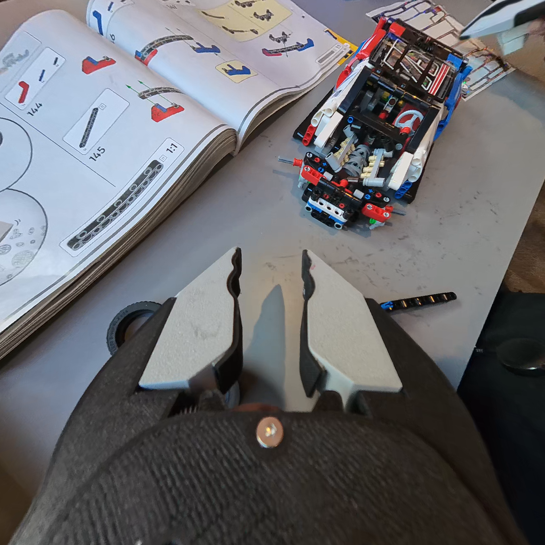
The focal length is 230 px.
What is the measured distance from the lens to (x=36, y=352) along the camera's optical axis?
15.1cm

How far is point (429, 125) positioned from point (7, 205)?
33.5cm

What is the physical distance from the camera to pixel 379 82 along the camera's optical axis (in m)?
0.195

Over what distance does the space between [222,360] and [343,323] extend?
4.3 cm

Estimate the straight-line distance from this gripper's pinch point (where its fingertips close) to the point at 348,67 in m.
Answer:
0.236

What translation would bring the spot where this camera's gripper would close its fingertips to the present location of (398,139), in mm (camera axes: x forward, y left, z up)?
(44, -108, 99)

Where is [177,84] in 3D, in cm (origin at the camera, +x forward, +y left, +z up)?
(21.5, 8.9, 17.6)

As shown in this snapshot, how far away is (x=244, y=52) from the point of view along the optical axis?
25.9cm

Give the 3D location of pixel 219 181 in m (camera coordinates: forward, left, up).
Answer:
(0.216, 0.050, 0.086)

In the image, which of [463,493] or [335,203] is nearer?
[463,493]

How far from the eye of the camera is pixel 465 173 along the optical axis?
0.903 ft

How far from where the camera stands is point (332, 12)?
1.105ft

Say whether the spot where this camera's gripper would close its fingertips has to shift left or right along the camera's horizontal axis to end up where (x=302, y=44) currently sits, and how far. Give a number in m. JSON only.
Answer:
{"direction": "right", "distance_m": 0.040}

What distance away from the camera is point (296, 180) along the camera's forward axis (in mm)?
231

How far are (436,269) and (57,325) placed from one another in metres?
0.320

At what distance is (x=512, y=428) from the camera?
0.170 metres

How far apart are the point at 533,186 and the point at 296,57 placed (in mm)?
340

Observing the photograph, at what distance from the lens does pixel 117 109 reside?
0.177 metres

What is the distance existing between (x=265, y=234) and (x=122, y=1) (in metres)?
0.264

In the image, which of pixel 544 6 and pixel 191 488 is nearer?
pixel 191 488

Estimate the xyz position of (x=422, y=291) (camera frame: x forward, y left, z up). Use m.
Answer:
(0.215, -0.141, -0.017)

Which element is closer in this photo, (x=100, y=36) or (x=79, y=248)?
(x=79, y=248)

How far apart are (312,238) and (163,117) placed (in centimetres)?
15.5

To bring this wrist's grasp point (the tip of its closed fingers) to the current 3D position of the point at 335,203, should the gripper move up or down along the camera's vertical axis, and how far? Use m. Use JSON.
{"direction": "up", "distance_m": 0.046}

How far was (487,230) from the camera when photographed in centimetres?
25.2

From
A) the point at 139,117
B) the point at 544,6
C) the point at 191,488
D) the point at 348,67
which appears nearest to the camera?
the point at 191,488

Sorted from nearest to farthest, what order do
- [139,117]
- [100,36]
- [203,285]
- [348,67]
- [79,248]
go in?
[203,285] < [79,248] < [139,117] < [100,36] < [348,67]
